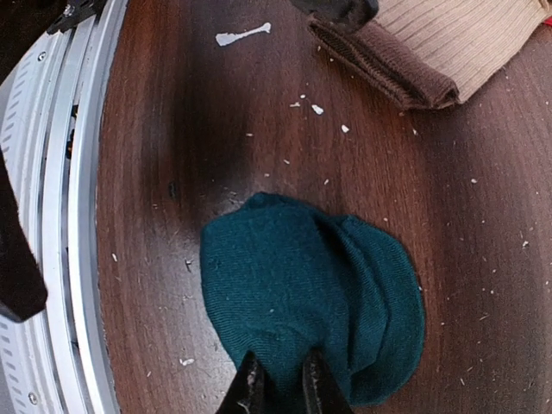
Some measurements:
depth from camera for point (247, 352)
Round it. Answer: 8 cm
Work out whether point (316, 167) or point (71, 42) is the more distant one. Answer: point (71, 42)
which is nearer, point (52, 331) or point (455, 285) Answer: point (455, 285)
Distance of point (316, 148) from the lens? Round it. Answer: 12 cm
What's the camera's distance to point (432, 361)? Round it. Answer: 10 cm
